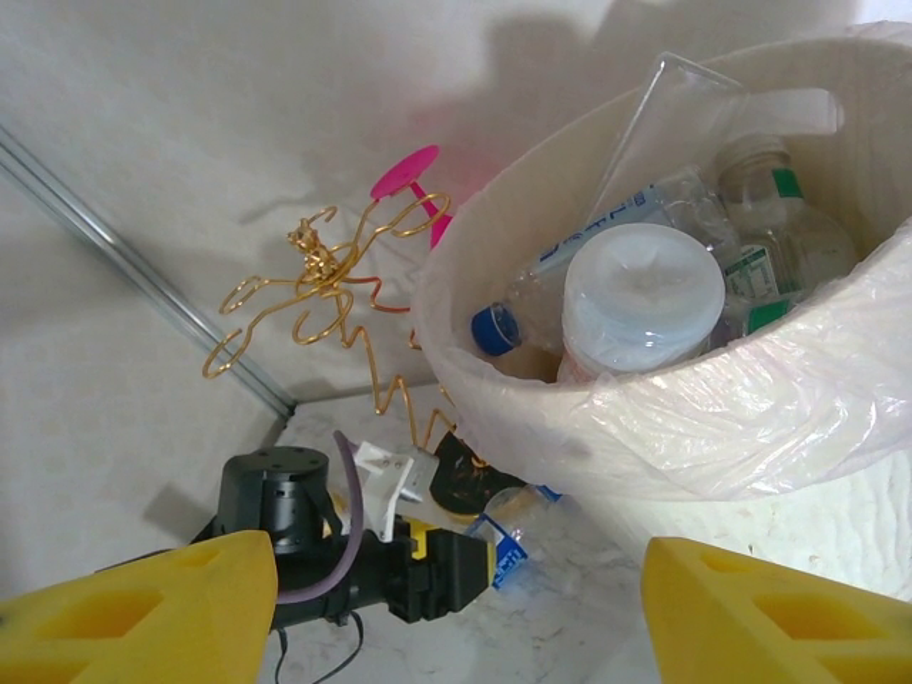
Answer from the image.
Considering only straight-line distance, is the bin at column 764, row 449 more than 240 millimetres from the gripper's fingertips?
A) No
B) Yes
A
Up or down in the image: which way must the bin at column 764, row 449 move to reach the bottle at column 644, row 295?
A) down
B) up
B
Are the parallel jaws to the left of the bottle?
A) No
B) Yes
B
